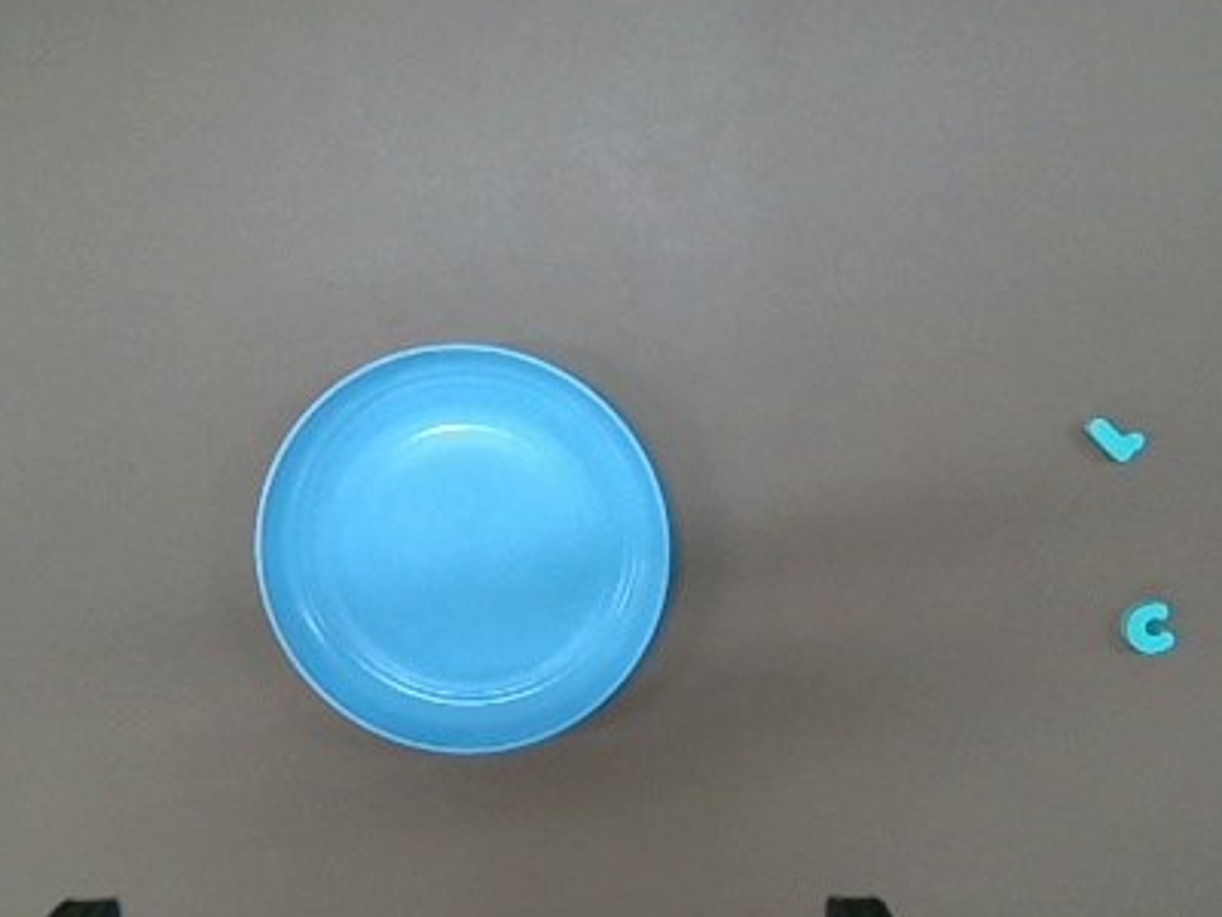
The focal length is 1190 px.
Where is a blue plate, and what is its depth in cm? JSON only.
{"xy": [465, 545], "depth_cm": 57.9}
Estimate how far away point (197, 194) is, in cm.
57.1
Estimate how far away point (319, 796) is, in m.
0.604
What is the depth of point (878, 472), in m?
0.573
